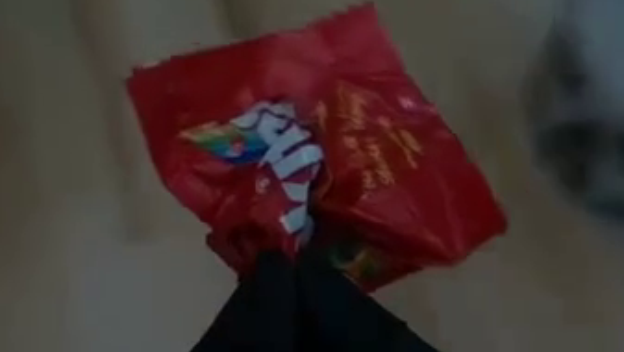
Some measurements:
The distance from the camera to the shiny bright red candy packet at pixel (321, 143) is 4.4 in.
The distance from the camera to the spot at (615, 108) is 7.8 in.
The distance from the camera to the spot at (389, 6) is 11.1 in.
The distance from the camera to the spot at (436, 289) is 8.9 in.
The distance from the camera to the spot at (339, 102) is 4.6 in.
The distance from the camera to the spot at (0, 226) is 8.9 in.
